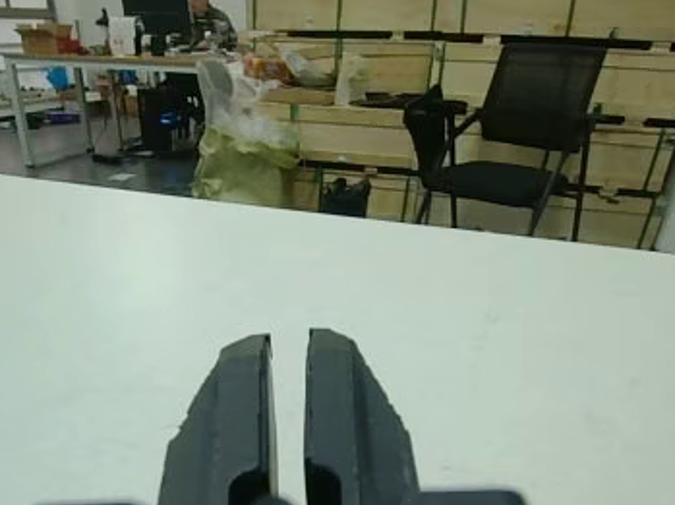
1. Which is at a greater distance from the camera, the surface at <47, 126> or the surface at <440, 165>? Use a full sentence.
Looking at the surface at <47, 126> and the surface at <440, 165>, the one further back is the surface at <47, 126>.
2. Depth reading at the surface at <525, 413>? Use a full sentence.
The surface at <525, 413> is at a depth of 0.297 m.
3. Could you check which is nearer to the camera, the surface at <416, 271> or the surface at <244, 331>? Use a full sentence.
In the comparison between the surface at <416, 271> and the surface at <244, 331>, the closer to the camera is the surface at <244, 331>.
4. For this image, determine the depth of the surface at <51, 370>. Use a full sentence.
From the lens, the surface at <51, 370> is about 0.308 m away.
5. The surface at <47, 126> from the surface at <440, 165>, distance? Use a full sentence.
Measured in 3D, the distance from the surface at <47, 126> to the surface at <440, 165> is 3.837 m.
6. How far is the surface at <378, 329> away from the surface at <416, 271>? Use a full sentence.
The estimated distance from the surface at <416, 271> to the surface at <378, 329> is 0.116 m.
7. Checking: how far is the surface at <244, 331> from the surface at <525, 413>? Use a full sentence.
The direct distance between the surface at <244, 331> and the surface at <525, 413> works out to 0.174 m.
